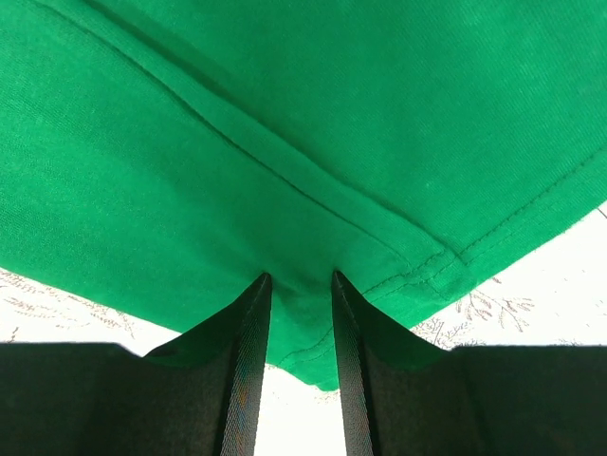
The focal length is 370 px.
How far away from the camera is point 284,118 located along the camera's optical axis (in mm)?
104

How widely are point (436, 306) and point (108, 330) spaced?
0.148 metres

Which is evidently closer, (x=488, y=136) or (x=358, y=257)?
(x=488, y=136)

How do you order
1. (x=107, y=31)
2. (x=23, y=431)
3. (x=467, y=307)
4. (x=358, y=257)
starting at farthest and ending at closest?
1. (x=467, y=307)
2. (x=358, y=257)
3. (x=107, y=31)
4. (x=23, y=431)

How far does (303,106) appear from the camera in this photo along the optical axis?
101mm

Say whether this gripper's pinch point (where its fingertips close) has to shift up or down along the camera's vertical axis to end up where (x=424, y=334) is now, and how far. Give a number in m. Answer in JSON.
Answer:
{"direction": "down", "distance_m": 0.029}

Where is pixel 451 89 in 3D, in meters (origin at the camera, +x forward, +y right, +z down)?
(0.098, 0.039, -0.038)

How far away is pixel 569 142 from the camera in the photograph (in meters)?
0.107

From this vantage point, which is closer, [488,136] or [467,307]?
[488,136]

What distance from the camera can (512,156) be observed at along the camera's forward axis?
112 millimetres

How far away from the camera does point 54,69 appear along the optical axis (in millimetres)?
96

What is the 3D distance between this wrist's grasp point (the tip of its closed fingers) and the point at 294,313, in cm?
1.8

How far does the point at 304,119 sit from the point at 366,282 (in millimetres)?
69

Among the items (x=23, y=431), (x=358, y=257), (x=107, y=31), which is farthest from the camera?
(x=358, y=257)

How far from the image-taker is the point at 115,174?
4.53 inches

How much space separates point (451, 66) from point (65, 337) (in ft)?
0.642

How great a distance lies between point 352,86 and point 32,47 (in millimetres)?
82

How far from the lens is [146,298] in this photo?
152 millimetres

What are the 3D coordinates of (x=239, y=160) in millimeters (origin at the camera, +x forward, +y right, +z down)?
(113, -20, -22)

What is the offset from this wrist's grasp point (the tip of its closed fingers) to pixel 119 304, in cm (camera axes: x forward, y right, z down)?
(0.6, -7.6, 1.1)

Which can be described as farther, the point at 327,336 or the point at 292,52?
the point at 327,336

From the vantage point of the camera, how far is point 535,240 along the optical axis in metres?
0.130

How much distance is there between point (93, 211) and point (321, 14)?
94 mm

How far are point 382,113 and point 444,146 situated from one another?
0.022 meters

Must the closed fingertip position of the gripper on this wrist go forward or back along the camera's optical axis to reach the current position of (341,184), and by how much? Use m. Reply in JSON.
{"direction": "back", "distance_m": 0.032}

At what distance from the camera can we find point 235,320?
3.68 inches

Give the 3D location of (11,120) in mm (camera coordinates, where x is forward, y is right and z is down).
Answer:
(104, -82, -32)
